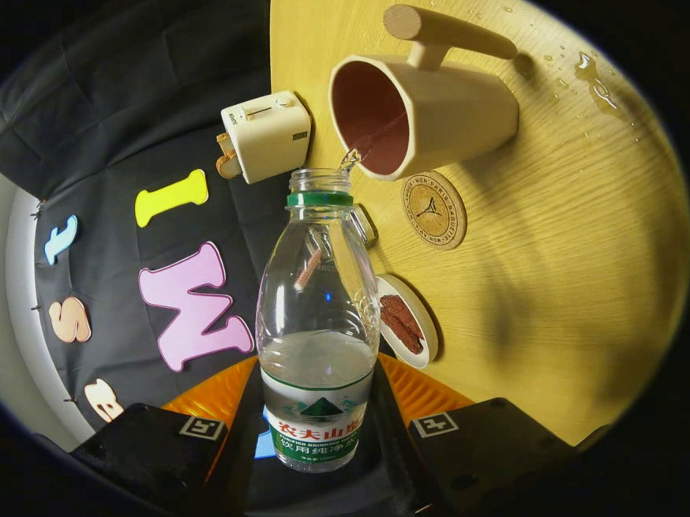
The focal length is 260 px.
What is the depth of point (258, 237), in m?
0.709
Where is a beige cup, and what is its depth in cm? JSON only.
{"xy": [425, 114], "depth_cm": 8.7}
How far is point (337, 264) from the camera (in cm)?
10.5
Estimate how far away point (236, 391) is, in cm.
9.8
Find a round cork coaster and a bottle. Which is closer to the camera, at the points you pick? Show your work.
Round cork coaster: pixel (431, 200), depth: about 26.3 cm
Bottle: pixel (319, 304), depth: about 10.2 cm
Compare the depths: 10.2 < 26.3
Answer: bottle
